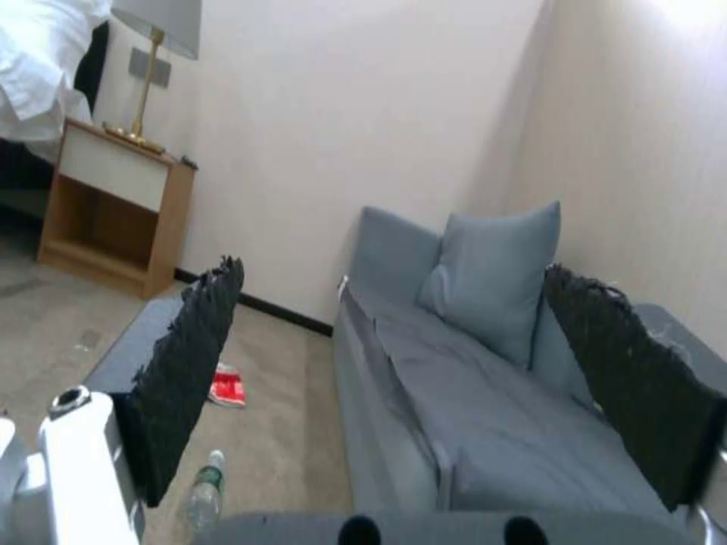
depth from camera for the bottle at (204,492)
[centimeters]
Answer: about 67.4 centimeters
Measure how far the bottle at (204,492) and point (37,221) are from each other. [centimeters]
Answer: about 170.9 centimeters
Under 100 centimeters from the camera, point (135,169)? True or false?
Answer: false
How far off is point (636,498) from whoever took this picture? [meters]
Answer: about 0.632 meters
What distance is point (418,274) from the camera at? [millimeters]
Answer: about 1875 millimeters
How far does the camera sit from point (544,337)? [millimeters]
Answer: about 1315 millimeters
